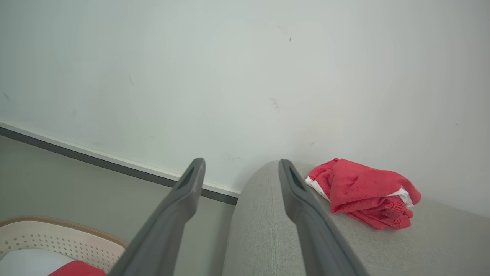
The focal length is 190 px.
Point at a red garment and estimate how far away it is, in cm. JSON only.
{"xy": [356, 185], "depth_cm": 29.1}
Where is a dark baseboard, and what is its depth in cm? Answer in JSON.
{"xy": [218, 196], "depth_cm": 73.9}
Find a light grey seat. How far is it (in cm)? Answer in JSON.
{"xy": [441, 247], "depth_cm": 28.6}
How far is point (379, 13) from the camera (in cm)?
41.7
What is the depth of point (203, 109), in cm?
57.4
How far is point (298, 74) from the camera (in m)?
0.503
